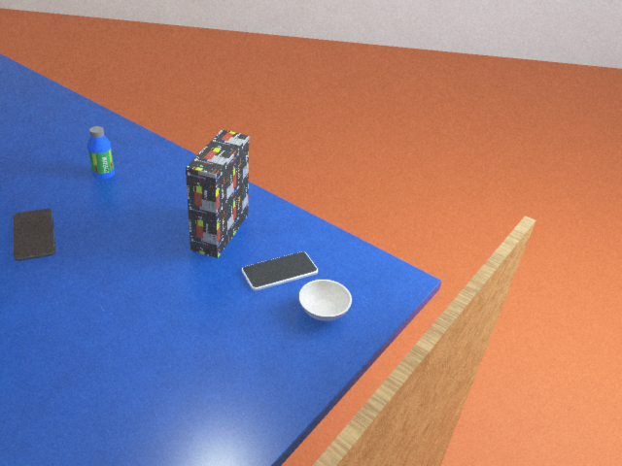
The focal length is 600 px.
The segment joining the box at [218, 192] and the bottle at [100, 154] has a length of 40.5 cm.
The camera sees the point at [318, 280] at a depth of 114.4 cm.
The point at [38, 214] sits 127.9 cm from the camera.
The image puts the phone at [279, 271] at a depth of 119.5 cm.
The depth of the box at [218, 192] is 113.4 cm.
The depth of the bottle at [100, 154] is 137.5 cm.
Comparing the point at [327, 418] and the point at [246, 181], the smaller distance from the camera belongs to the point at [246, 181].
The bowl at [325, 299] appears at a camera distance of 114.7 cm.
